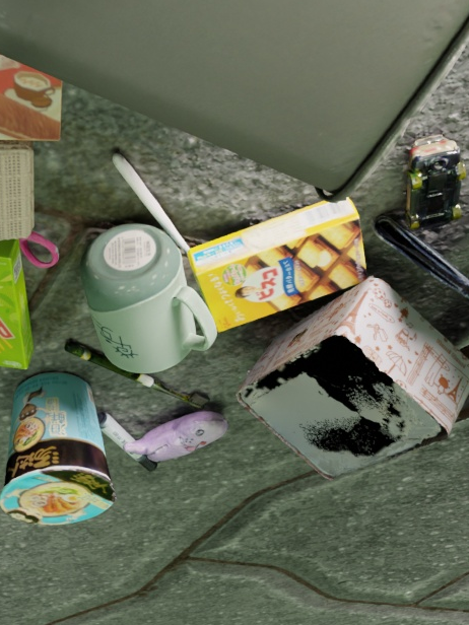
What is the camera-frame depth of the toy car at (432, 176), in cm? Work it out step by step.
Edges: (438, 135), (434, 227)
Physical size across the view ~ 7.2 cm
Size in pixels = sqrt((438 - 434)**2 + (227 - 135)**2) = 92 px
Focal length ~ 930 px
Distance = focal length * physical size / size in pixels = 930 * 7.2 / 92 = 72.8 cm
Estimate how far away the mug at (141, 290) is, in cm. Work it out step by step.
Edges: (107, 229), (174, 366)
Physical size across the view ~ 12.4 cm
Size in pixels = sqrt((174 - 107)**2 + (366 - 229)**2) = 153 px
Distance = focal length * physical size / size in pixels = 930 * 12.4 / 153 = 75.4 cm
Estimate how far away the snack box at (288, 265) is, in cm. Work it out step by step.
Edges: (201, 291), (362, 235)
Physical size across the view ~ 14.3 cm
Size in pixels = sqrt((362 - 201)**2 + (291 - 235)**2) = 170 px
Distance = focal length * physical size / size in pixels = 930 * 14.3 / 170 = 78.2 cm
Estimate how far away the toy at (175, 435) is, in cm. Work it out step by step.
Edges: (133, 455), (223, 416)
Physical size across the view ~ 10.5 cm
Size in pixels = sqrt((223 - 133)**2 + (455 - 416)**2) = 98 px
Distance = focal length * physical size / size in pixels = 930 * 10.5 / 98 = 99.6 cm
